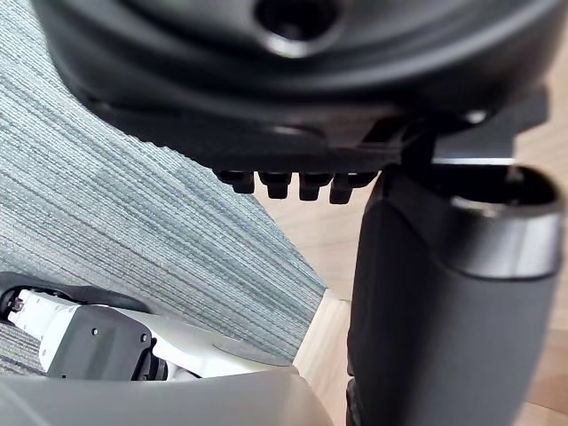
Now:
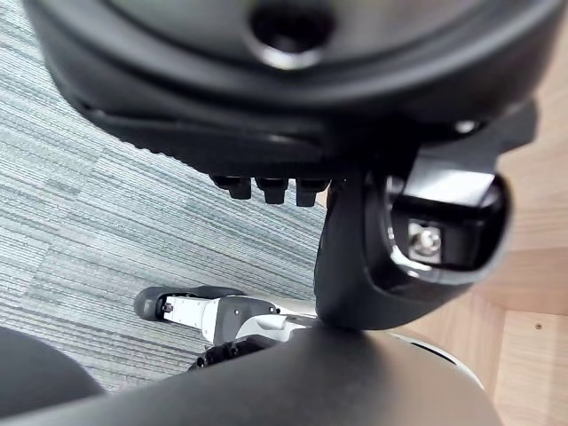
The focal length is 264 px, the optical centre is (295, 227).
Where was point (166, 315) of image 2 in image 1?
[11, 315]
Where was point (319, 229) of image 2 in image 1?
[266, 247]
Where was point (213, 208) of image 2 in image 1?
[133, 189]
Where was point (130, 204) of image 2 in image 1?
[14, 155]
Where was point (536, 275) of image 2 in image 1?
hidden
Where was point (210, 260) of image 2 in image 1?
[110, 254]
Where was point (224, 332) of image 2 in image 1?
[67, 360]
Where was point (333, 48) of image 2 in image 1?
moved
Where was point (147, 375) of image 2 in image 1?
out of view
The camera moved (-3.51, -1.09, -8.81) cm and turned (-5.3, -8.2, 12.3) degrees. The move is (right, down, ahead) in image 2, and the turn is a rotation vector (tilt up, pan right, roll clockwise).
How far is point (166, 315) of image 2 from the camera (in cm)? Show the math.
Match in image 1: (11, 315)
Lens distortion: too large to triangulate
Depth ≈ 41.9 cm
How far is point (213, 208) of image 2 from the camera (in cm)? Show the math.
Match in image 1: (133, 189)
Lens distortion: small
Without the rotation = (133, 189) rotated by (5.3, 8.2, -12.3) degrees = (173, 197)
Parallax in x = 173 − 213 = -40 px
Pixels from centre = 173 − 295 = -122 px
Depth = (focal length × move right − pixels from centre × move ahead) / parallax = (264 × (-3.51) − (-122) × (-8.81)) / (-40) = (-926.64 − 1074.82) / (-40) = -2001.46 / (-40) = 50.0 cm
